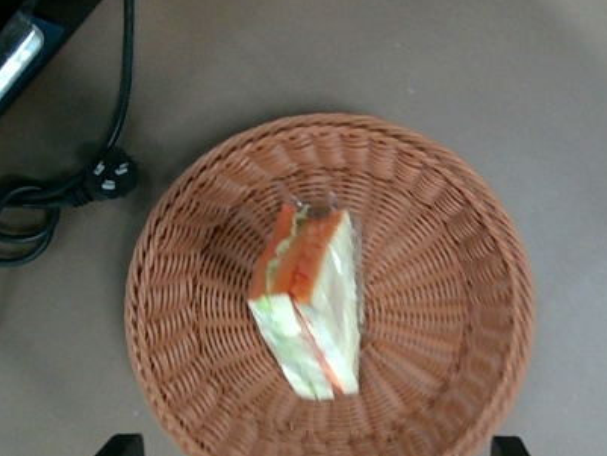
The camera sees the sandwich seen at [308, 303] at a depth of 34.1 centimetres.
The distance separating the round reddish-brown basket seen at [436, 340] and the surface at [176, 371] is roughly 20.2 centimetres.
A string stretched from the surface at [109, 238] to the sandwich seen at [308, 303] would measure 21.1 centimetres.
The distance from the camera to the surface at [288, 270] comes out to 36.9 centimetres.
